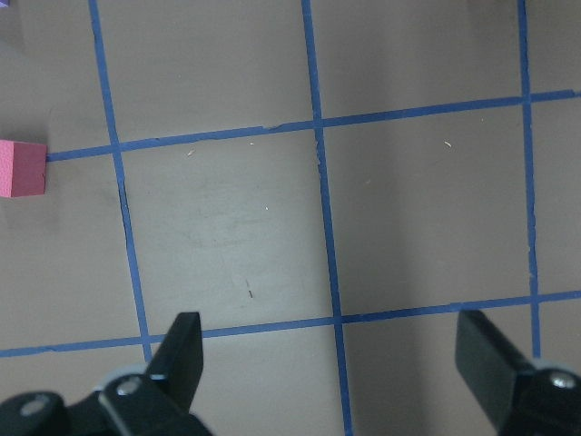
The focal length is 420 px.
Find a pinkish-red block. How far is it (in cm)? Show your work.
Location: (23, 159)
Endpoints: (23, 143), (23, 195)
Size in the image = 195 - 143 = 52 px
Actual size: about 5.8 cm
Distance from the camera = focal length * actual size / size in the image = 420 * 5.8 / 52 = 46.8 cm
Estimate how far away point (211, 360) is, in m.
0.535
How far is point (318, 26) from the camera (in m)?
0.481
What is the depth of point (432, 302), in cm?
52.2
